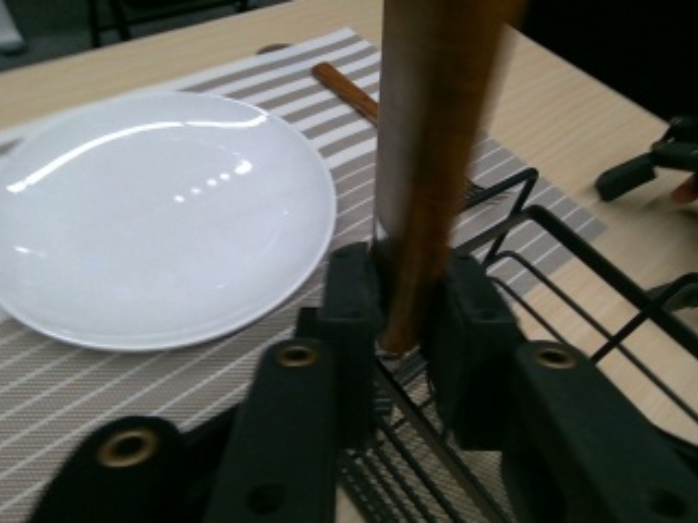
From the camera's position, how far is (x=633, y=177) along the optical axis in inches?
12.91

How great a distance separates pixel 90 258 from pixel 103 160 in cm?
7.8

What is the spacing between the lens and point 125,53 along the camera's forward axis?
39.1cm

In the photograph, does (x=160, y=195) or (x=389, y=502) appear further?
(x=160, y=195)

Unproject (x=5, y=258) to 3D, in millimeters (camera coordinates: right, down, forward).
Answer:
(-180, -2, 249)

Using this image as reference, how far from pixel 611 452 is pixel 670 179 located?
39.8 centimetres

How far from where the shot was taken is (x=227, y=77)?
0.385 metres

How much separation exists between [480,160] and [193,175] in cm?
20.9

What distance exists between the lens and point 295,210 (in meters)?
0.297

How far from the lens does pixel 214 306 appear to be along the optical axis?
250 mm

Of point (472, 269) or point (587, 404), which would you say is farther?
point (472, 269)

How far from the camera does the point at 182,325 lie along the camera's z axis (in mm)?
237

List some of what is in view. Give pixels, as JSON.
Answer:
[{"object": "wooden-handled utensil", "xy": [430, 140]}]

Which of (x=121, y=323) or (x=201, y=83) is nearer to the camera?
(x=121, y=323)

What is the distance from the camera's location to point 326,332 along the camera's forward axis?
7.6cm

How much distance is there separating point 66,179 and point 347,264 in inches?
10.56

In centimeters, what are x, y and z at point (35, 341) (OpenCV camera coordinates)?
(-15.6, 4.0, 23.7)

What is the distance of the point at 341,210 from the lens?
0.311 meters
